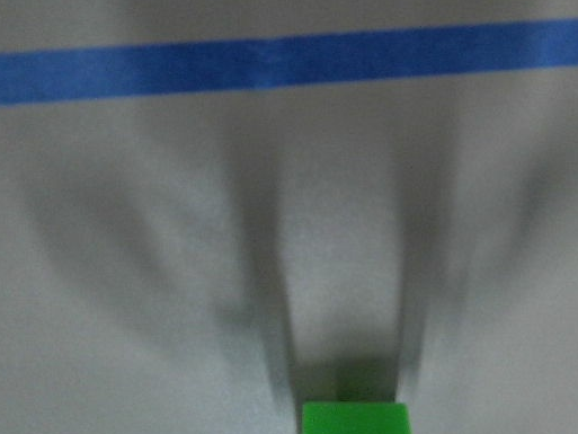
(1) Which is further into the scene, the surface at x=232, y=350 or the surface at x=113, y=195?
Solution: the surface at x=232, y=350
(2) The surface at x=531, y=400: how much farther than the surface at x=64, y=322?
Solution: about 4.2 centimetres
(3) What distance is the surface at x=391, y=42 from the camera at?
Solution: about 10.4 centimetres
